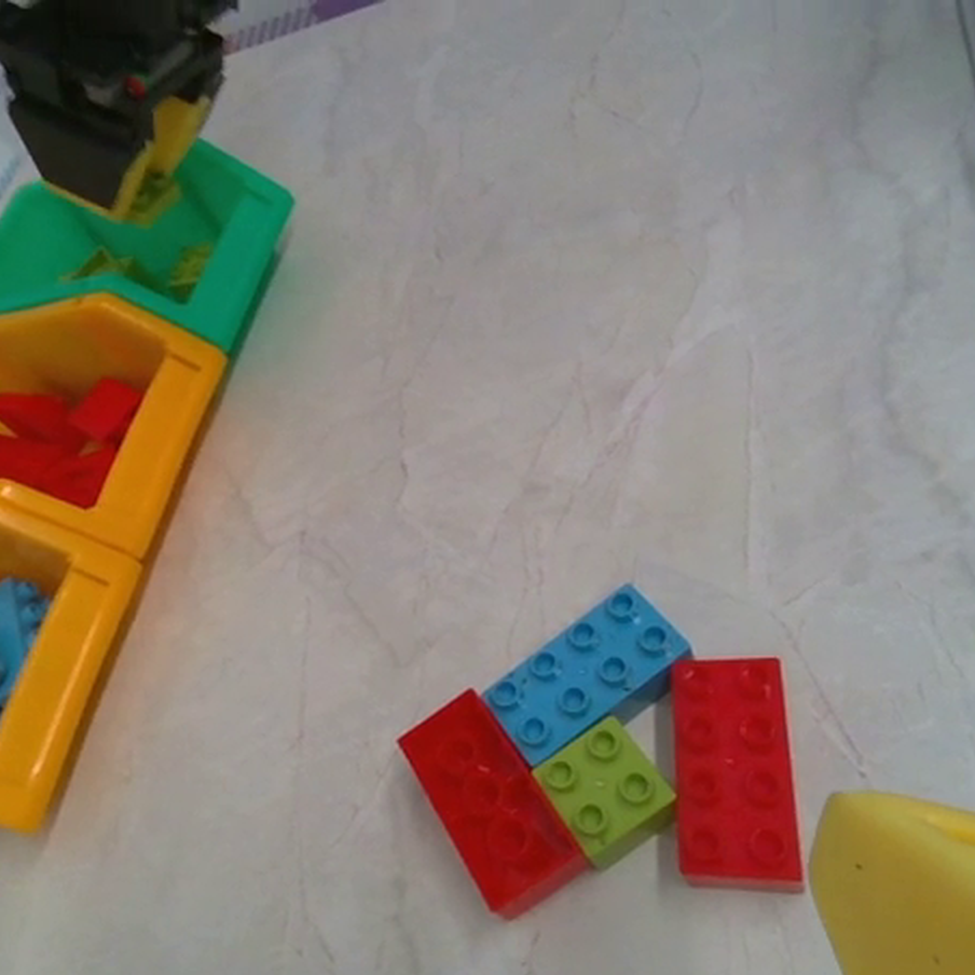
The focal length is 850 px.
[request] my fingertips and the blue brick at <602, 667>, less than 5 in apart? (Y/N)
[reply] N
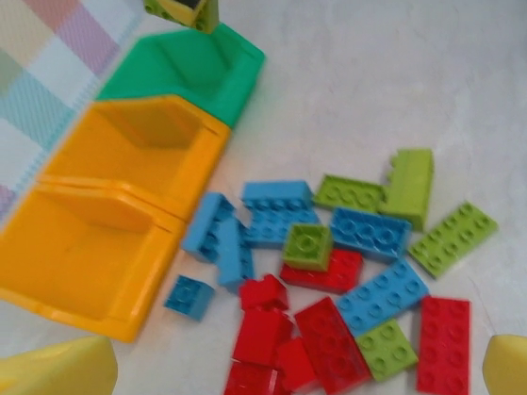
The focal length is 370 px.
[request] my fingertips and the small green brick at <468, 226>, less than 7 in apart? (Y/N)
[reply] N
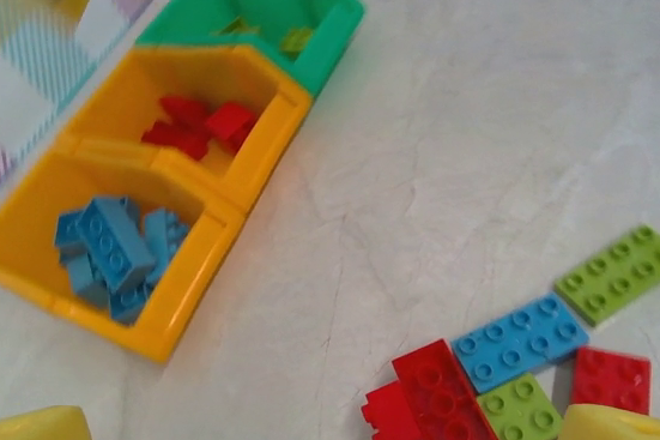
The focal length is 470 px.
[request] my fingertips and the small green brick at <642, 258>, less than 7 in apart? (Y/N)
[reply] N
